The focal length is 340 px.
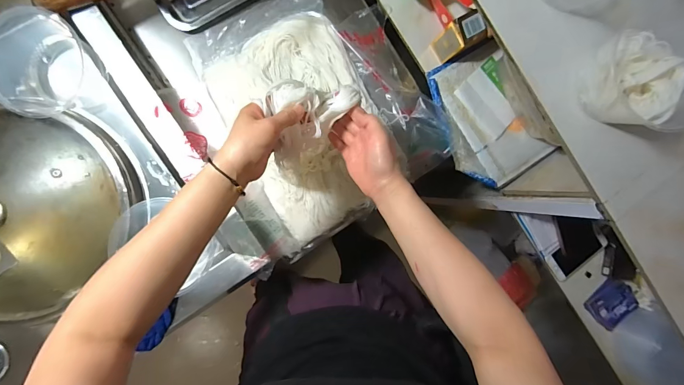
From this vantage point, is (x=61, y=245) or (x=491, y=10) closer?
(x=491, y=10)

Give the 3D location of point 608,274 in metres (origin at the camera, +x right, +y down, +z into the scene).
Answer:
(0.543, 0.168, 0.693)

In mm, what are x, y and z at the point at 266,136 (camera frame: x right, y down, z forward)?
(-81, -60, 366)

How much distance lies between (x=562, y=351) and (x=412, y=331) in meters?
0.969

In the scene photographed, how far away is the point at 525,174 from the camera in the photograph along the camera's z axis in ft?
2.208

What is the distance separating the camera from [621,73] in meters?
0.400

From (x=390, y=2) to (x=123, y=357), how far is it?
0.682 meters

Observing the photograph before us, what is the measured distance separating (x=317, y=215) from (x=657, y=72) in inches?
19.70

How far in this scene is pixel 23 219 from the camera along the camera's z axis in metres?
0.484

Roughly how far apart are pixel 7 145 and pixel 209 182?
36.7 cm

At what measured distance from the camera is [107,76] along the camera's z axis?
0.526m

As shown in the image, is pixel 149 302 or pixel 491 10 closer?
pixel 149 302

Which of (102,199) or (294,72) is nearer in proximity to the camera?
(102,199)

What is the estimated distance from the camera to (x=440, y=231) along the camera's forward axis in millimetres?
387

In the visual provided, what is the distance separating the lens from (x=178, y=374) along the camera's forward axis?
4.664 feet

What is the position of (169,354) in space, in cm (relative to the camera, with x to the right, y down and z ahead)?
(-72.7, 68.2, 143.4)

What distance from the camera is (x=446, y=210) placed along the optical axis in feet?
3.644

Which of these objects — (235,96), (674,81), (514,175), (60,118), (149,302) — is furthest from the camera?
(514,175)

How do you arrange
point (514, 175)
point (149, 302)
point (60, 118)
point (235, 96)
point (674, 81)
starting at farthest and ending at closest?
point (514, 175), point (235, 96), point (60, 118), point (674, 81), point (149, 302)

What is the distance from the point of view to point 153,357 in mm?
1413

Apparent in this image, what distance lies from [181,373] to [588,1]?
1.726 meters

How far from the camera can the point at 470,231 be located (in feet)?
3.645

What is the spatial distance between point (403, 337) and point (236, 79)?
19.77 inches
